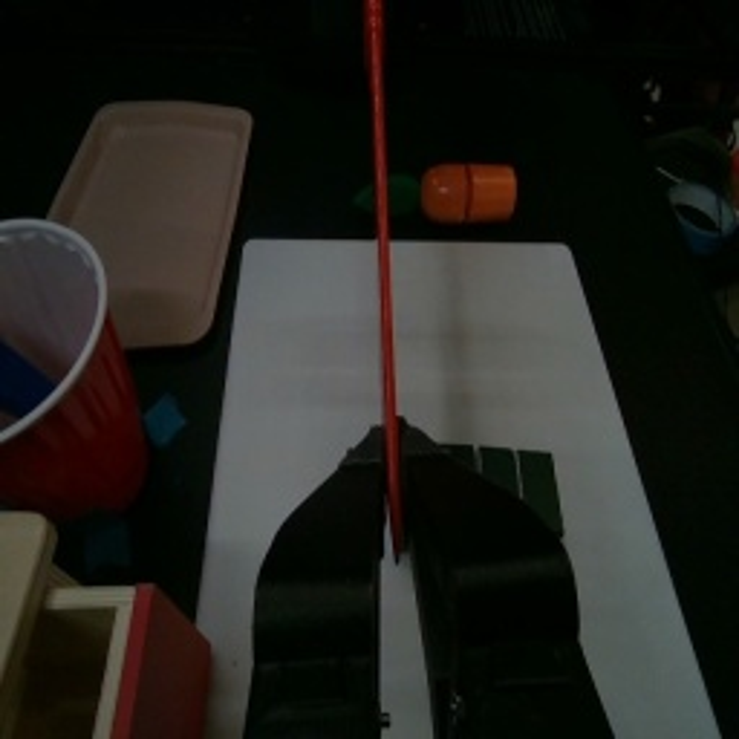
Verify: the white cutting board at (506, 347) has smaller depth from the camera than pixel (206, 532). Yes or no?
no
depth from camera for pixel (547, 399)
28.8 centimetres
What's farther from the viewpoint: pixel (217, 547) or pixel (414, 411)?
pixel (414, 411)
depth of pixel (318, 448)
26.7 centimetres
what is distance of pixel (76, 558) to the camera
22.8 centimetres
